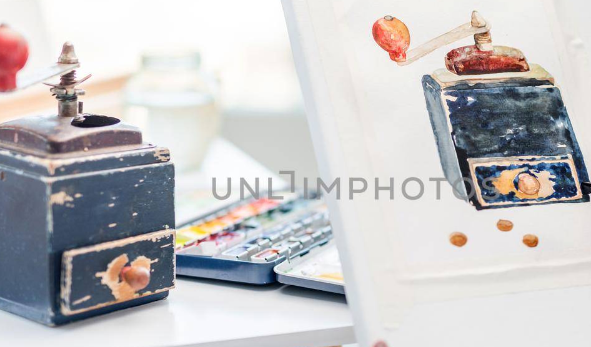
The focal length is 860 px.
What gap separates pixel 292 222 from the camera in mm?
968

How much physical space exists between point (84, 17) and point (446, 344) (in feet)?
6.50

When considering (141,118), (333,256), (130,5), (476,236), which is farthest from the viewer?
(130,5)

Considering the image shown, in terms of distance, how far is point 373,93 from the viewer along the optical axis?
2.45 ft

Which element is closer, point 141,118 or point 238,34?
point 141,118

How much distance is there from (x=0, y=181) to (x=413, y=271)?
35 centimetres

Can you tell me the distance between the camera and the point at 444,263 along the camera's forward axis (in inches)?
27.4

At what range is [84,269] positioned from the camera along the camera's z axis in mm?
716

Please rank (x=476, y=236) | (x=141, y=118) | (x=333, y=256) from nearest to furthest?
(x=476, y=236), (x=333, y=256), (x=141, y=118)

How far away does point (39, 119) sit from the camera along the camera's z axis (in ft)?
2.46

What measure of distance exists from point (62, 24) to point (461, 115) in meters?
1.86

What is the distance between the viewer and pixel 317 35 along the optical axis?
74cm

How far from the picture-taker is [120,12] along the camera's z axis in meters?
2.41

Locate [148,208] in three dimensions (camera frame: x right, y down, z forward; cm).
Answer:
(-13, 3, 76)

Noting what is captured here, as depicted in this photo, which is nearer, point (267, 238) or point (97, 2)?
point (267, 238)

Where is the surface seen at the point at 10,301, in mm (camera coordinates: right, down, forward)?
(-241, 109, 748)

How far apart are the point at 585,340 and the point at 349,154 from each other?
243 millimetres

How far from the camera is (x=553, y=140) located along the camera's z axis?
782 mm

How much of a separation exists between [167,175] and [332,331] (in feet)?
0.65

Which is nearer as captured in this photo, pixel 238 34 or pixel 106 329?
pixel 106 329

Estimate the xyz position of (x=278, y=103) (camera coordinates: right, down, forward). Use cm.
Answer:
(-5, -20, 251)

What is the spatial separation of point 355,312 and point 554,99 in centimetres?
30

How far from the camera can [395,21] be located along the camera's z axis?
780mm
